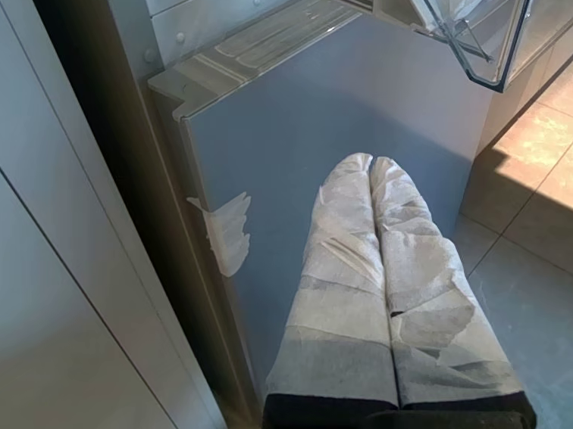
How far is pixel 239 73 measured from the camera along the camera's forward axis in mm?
366

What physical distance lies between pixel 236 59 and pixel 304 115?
8.3 centimetres

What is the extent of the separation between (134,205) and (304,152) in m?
0.176

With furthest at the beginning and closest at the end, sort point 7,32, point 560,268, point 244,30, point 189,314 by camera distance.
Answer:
point 560,268, point 189,314, point 244,30, point 7,32

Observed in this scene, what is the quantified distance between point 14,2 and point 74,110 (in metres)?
0.080

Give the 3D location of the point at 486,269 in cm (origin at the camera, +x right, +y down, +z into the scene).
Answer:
(48.0, 13.2, 116.1)

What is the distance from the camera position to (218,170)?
381 mm

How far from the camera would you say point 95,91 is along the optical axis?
0.398 m

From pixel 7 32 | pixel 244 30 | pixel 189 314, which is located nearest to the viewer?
pixel 7 32

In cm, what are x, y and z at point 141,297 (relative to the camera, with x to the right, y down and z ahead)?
(-14.7, 8.4, 52.0)

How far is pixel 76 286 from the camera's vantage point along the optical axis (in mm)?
442

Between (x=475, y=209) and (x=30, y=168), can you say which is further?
(x=475, y=209)

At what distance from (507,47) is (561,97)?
5.168 feet

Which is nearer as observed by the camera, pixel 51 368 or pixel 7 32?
pixel 7 32

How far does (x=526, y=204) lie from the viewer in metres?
1.282

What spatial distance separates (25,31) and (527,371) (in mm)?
1051

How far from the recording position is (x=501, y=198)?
4.272 feet

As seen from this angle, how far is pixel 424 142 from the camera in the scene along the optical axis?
704mm

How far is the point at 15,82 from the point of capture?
316mm

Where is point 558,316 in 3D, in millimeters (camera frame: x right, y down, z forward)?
(608, 229, 1069)

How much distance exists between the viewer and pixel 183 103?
1.117 ft

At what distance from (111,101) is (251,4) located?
0.138m

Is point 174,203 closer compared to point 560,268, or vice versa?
point 174,203
